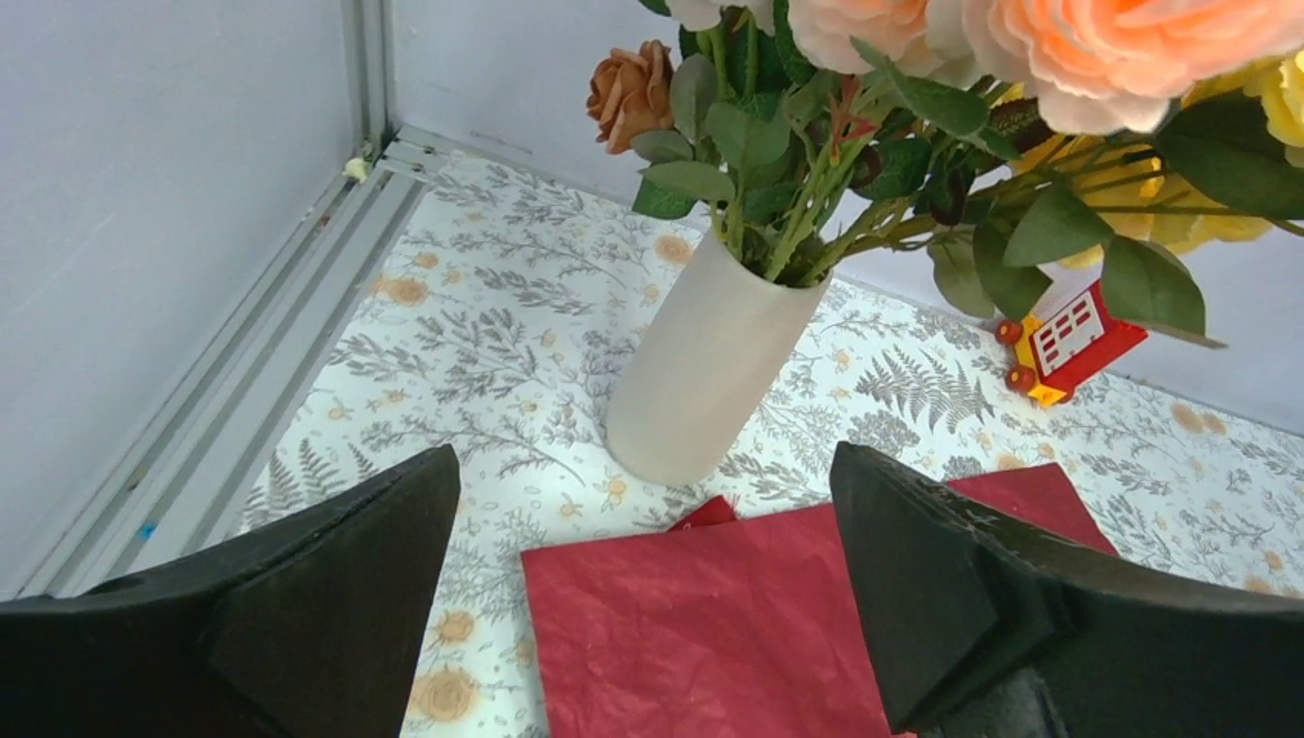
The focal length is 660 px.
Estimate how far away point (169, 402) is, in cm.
45.6
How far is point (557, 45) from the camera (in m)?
0.590
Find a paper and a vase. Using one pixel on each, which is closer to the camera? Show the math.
Paper: at (698, 637), depth ≈ 43.7 cm
Vase: at (731, 319), depth ≈ 36.3 cm
Comparison: 36.3 < 43.7
Closer to the camera: vase
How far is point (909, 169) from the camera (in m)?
0.268
